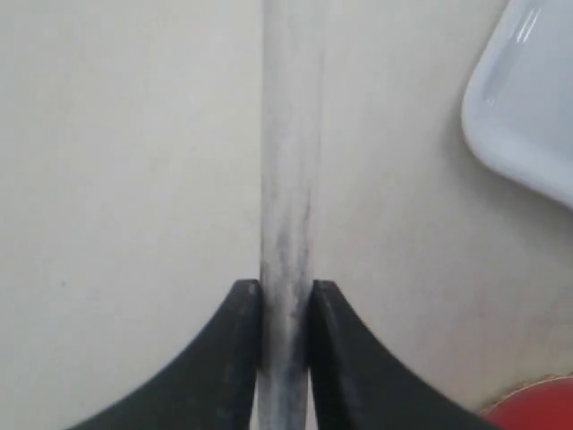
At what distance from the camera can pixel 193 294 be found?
258 millimetres

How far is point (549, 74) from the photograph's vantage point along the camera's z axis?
8.39 inches

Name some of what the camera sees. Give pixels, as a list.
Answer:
- drumstick (289, 180)

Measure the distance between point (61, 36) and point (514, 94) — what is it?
245 millimetres

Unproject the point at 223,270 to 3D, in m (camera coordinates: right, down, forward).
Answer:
(-0.035, 0.044, 0.253)

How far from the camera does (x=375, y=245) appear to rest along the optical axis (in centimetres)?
23.7

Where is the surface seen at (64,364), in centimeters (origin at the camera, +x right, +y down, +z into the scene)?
(-13.7, 10.5, 27.6)

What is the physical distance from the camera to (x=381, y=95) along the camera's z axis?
0.748ft

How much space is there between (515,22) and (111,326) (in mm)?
274

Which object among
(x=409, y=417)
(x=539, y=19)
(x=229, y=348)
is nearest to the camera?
(x=409, y=417)

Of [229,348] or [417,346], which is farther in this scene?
[417,346]

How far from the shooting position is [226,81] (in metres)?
0.24

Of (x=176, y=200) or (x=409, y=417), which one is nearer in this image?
(x=409, y=417)

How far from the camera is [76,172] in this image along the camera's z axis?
0.858ft

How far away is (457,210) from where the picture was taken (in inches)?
8.98

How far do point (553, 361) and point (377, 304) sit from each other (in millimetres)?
92

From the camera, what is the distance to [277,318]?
10.6 centimetres

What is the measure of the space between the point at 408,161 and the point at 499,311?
0.09m
